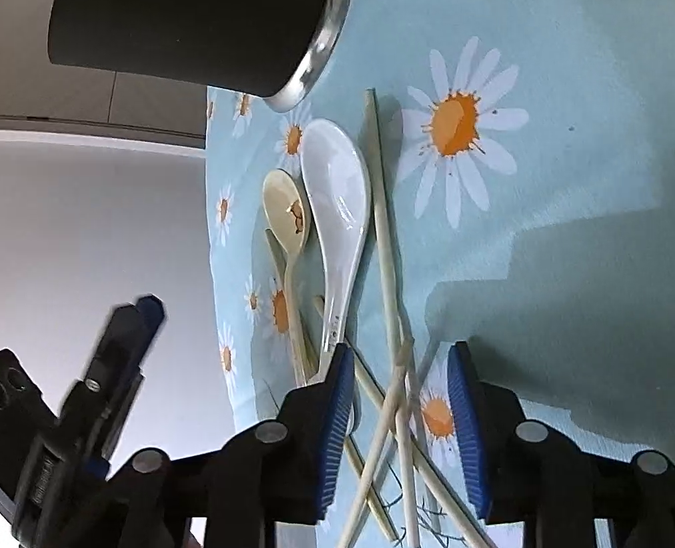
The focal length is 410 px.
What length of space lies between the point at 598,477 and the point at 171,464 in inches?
3.50

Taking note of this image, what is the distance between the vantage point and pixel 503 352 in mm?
113

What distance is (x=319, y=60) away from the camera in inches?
8.36

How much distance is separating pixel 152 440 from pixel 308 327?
1243 mm

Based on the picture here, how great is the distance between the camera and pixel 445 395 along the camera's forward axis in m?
0.133

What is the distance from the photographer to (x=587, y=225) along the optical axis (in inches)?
3.53

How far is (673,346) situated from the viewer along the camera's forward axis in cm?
6.9

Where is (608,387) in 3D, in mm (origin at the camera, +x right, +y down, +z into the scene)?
(66, 30, 83)

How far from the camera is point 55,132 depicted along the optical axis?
132.8cm

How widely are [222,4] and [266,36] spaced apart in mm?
33

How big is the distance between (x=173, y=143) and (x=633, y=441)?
183.0 centimetres

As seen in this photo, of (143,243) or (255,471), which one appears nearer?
(255,471)

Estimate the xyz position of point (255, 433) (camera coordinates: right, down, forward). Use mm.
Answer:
(-18, 34, 83)

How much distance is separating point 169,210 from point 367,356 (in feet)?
5.174

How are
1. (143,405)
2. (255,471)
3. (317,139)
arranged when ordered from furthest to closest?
1. (143,405)
2. (317,139)
3. (255,471)

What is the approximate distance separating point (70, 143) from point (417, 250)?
1.804 metres

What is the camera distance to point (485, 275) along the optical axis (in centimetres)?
11.9

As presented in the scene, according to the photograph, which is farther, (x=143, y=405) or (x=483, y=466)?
(x=143, y=405)

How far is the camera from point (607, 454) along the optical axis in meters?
0.081

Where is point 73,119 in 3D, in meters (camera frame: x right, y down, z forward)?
(-1.102, -0.599, 1.325)

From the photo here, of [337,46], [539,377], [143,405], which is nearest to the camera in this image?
[539,377]

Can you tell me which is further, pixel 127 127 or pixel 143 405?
pixel 127 127

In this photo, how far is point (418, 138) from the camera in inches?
5.74
